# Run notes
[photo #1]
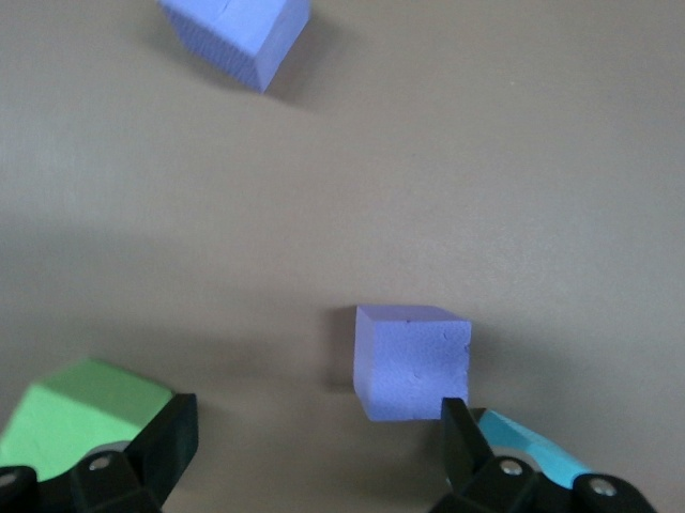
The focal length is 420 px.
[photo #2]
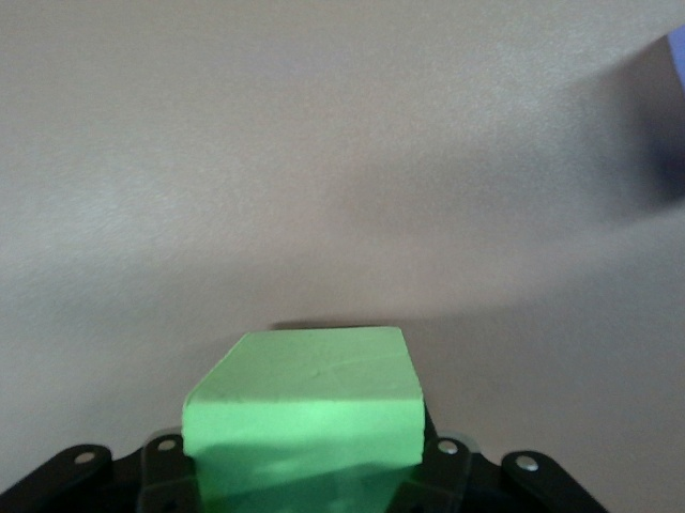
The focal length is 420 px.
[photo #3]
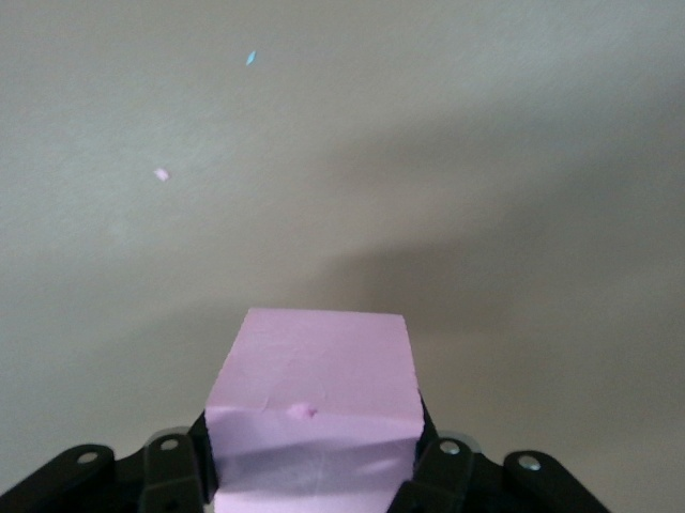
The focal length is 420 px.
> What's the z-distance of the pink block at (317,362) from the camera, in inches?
5.4 inches.
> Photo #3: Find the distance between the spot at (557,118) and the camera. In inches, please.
Roughly 10.5 inches.
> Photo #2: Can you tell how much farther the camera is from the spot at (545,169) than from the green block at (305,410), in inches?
It's 2.1 inches deeper.
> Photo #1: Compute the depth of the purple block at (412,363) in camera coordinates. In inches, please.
9.1 inches, roughly.
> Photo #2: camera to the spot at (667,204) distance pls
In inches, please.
About 6.1 inches.
